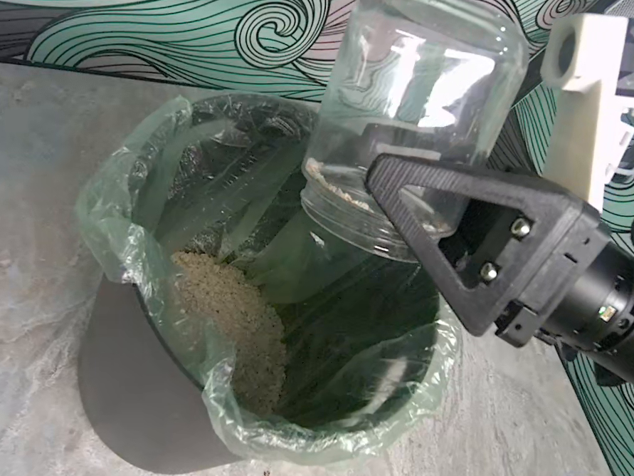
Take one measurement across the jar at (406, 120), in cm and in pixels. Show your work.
Physical span ≈ 7.9 cm
Opposite edges: (325, 91), (489, 151)
Apparent span = √((489 − 325)² + (151 − 91)²) = 175 px
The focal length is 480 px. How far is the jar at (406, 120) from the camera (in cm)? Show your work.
Distance from the camera = focal length × physical span / apparent span = 480 × 7.9 / 175 = 21.7 cm
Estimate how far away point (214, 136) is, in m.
0.290
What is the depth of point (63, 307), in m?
0.424
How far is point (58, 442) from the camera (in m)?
0.380
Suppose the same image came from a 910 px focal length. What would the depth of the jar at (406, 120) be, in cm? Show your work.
Distance from the camera = focal length × physical span / apparent span = 910 × 7.9 / 175 = 41.1 cm
